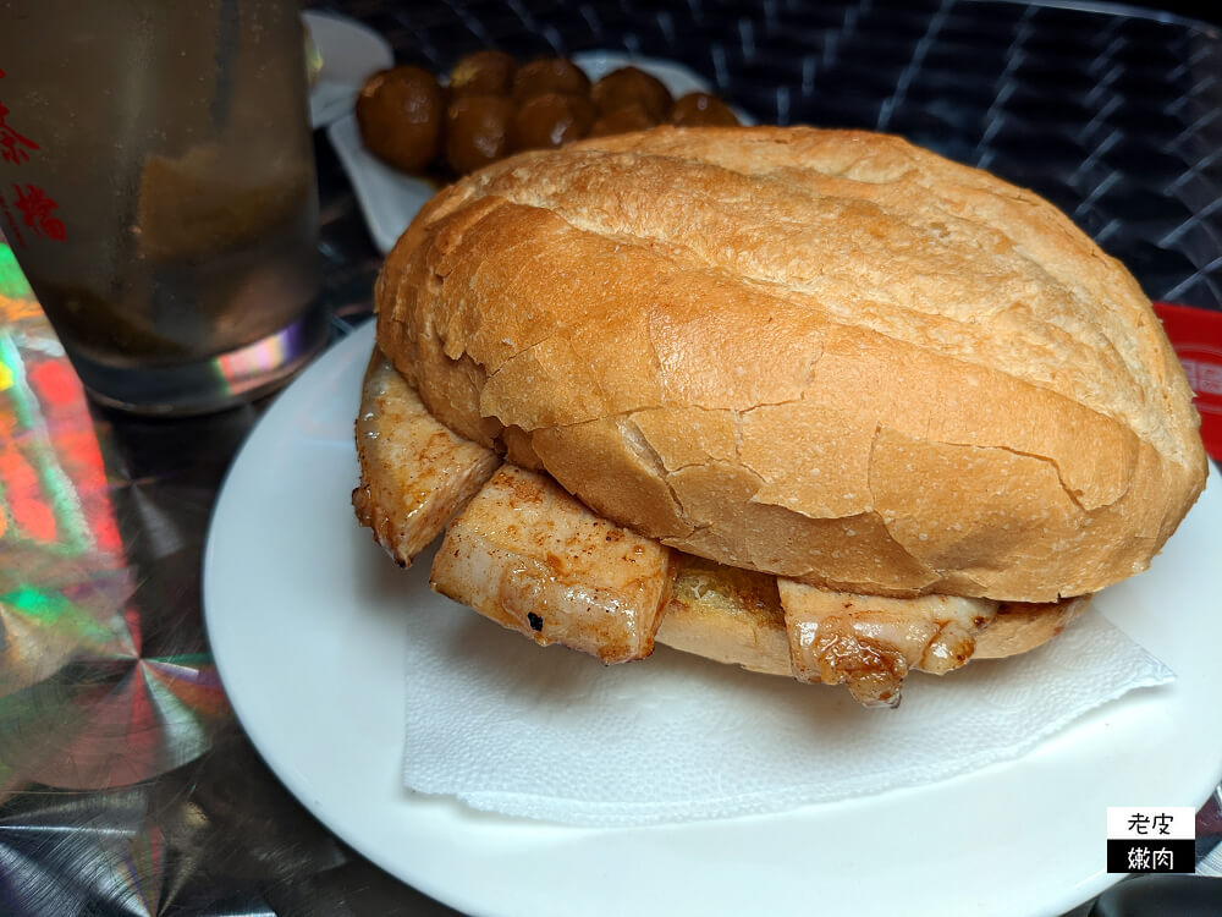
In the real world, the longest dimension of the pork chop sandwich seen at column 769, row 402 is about 5.0 in.
